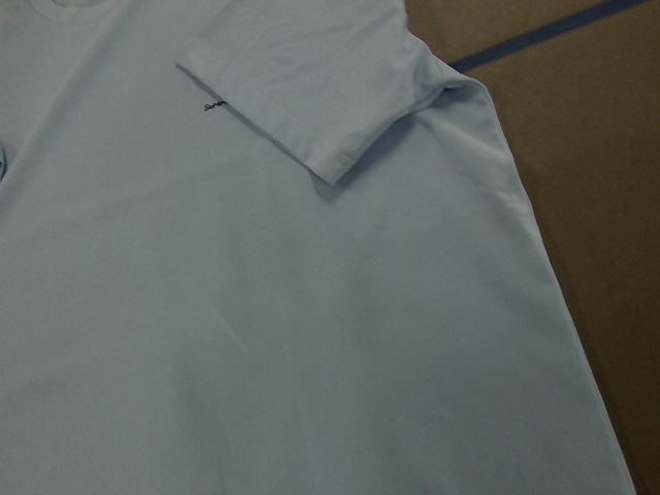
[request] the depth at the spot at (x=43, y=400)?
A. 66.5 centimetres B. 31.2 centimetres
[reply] B
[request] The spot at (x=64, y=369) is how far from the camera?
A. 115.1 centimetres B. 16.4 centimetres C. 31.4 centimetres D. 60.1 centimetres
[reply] C
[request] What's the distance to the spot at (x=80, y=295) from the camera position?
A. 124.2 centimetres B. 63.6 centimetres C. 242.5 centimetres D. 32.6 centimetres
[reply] D
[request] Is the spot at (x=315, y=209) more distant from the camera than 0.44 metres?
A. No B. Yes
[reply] A
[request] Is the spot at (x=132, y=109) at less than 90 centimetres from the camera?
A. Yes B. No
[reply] A
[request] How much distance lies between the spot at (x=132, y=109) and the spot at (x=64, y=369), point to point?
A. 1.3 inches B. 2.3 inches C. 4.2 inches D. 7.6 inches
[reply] D
